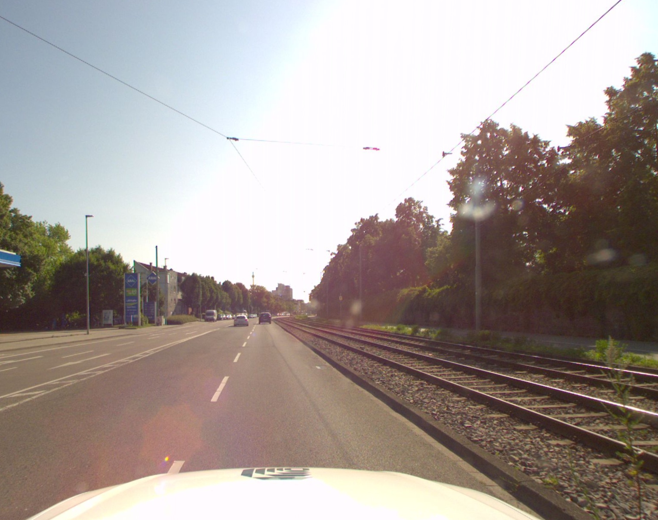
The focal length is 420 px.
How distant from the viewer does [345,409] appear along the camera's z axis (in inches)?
257

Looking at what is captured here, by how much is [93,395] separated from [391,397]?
18.3ft

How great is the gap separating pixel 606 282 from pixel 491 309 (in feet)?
30.1

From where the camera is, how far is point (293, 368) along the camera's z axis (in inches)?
441

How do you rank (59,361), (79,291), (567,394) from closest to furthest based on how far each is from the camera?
(567,394) < (59,361) < (79,291)

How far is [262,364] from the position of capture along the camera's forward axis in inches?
473

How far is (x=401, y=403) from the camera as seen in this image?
657cm

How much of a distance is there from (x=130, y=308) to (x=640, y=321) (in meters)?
48.9

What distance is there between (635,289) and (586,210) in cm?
1469

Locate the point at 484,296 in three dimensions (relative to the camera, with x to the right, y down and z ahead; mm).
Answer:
(9603, 2439, 28246)

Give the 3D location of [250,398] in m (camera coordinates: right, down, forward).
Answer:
(-1.43, 2.45, 7.13)

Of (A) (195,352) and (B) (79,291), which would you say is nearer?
(A) (195,352)

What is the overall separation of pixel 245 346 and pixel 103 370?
8249 millimetres

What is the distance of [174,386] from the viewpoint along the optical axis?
8.22 metres

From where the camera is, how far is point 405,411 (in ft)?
20.6

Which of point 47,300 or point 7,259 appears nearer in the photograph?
point 7,259

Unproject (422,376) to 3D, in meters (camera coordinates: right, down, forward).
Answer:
(2.10, 2.69, 9.81)

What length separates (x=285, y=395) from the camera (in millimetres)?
7423

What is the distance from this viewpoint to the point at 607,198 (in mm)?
26630

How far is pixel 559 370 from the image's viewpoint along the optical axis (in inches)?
452

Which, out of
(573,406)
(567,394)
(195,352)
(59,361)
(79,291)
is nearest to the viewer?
(573,406)

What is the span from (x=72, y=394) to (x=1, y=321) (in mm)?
56693

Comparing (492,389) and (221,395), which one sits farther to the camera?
(492,389)
